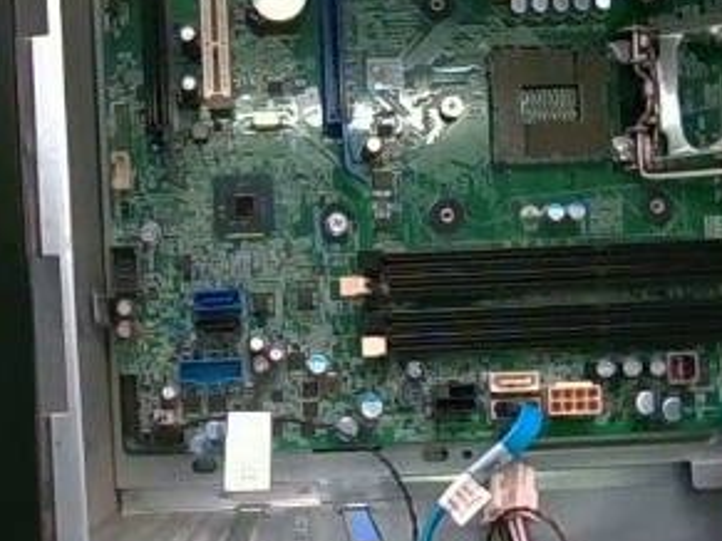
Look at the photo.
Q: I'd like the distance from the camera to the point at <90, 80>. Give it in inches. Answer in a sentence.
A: The distance from the camera to the point at <90, 80> is 13.7in.
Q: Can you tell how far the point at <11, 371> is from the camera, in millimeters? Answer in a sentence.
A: The point at <11, 371> has a depth from the camera of 188mm.
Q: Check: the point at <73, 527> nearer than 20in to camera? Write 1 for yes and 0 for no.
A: 1
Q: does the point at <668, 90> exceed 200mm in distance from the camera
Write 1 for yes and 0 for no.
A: 1
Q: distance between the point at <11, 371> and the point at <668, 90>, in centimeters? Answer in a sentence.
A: Taking depth into account, the point at <11, 371> and the point at <668, 90> are 25.4cm apart.
